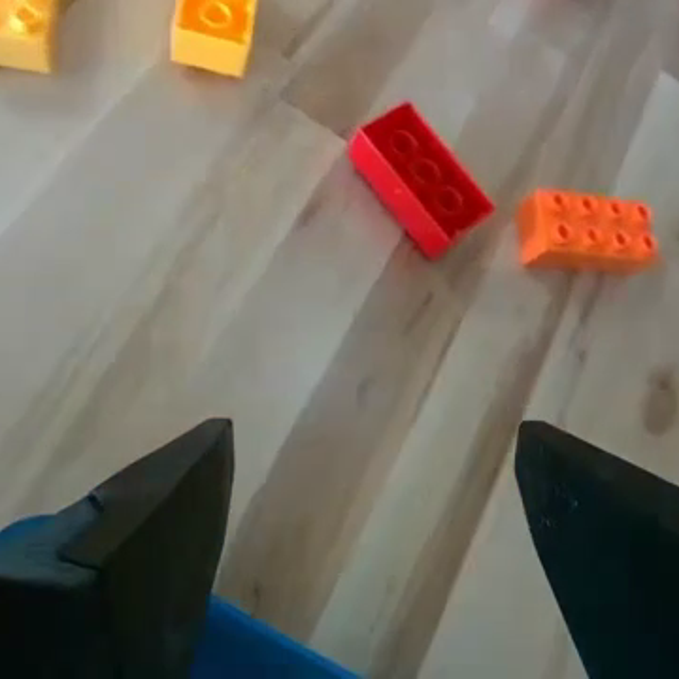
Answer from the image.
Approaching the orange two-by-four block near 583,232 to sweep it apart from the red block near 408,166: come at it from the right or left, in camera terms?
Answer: left
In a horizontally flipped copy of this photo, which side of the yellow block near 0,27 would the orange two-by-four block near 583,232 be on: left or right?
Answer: left
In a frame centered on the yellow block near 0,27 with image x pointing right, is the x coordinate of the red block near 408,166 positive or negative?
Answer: positive
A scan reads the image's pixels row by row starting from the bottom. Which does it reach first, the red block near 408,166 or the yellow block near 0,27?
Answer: the red block
